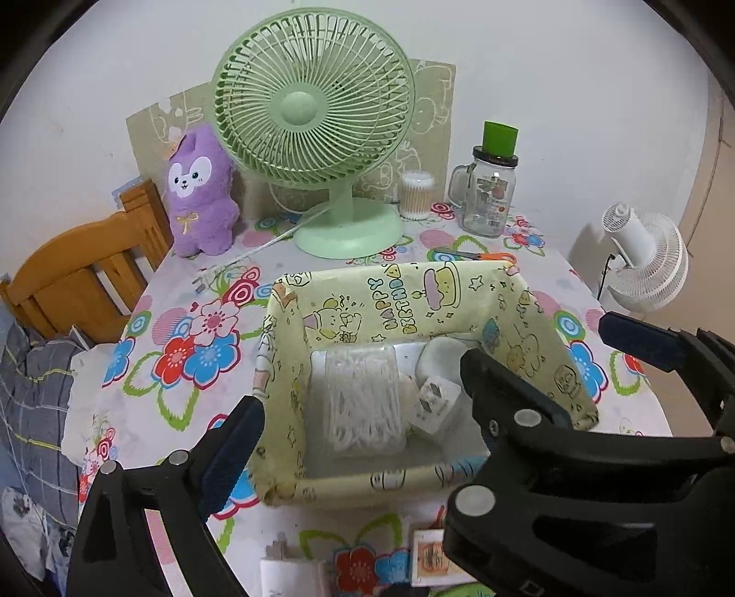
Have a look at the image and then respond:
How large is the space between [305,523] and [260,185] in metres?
0.506

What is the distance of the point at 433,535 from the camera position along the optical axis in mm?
147

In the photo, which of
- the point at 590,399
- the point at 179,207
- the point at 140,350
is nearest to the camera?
the point at 590,399

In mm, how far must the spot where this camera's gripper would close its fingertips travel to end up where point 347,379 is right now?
94

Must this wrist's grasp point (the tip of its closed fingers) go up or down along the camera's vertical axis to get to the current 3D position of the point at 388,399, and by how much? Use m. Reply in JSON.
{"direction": "down", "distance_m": 0.025}

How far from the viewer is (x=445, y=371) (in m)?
0.234

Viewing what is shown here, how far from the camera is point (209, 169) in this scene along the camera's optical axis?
0.335 metres

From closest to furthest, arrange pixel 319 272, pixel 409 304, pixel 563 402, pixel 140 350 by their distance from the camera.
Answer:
pixel 563 402 → pixel 319 272 → pixel 409 304 → pixel 140 350

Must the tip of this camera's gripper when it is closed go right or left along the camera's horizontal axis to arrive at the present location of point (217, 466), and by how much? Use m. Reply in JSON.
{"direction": "left", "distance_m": 0.049}

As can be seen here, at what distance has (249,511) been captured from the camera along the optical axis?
0.172 m

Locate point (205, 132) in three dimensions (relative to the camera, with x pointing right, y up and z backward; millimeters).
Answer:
(-270, 308, -325)

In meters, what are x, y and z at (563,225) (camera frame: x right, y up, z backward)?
(0.508, 0.253, -0.586)

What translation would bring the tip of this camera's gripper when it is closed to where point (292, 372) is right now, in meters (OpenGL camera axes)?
(-0.056, -0.002, -0.065)

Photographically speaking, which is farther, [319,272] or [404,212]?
[404,212]

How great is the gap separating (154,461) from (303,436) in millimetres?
170

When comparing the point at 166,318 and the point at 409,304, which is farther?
the point at 166,318

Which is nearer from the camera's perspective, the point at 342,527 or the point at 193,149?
the point at 342,527

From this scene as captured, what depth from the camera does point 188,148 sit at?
0.323m

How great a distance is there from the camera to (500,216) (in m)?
0.389

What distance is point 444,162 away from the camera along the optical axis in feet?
1.512

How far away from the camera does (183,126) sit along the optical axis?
32.0cm

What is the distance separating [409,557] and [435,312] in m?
0.203

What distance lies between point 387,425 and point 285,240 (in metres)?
0.342

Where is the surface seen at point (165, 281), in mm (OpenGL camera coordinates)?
(-337, 66, -371)

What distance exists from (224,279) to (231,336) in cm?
11.5

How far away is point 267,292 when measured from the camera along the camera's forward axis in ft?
1.113

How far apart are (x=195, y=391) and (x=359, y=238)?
28.9cm
